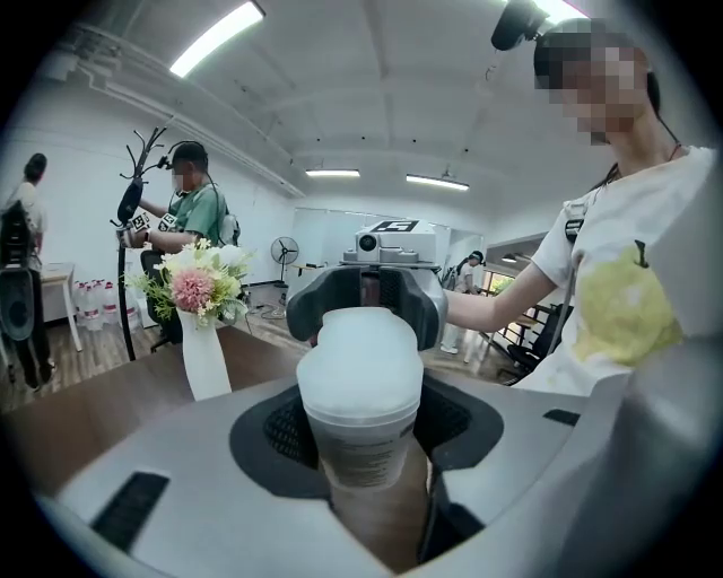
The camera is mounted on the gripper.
What's nearer the camera in this picture, point <494, 224> or point <237, 206>?
point <237, 206>

Find the distance between point <421, 164> and the camera. (Unit: cm)
319 cm

Which of point <384, 263> or point <258, 315> is the shorter distance from the camera?
point <384, 263>

Work out how far point <267, 340> is from the camera's viewpoint. (Unit: cm)
177 cm

Can you measure point <267, 340> to point <258, 315> (cm)?
74 cm

what depth is point <408, 206> at
(Unit: cm)
393 cm

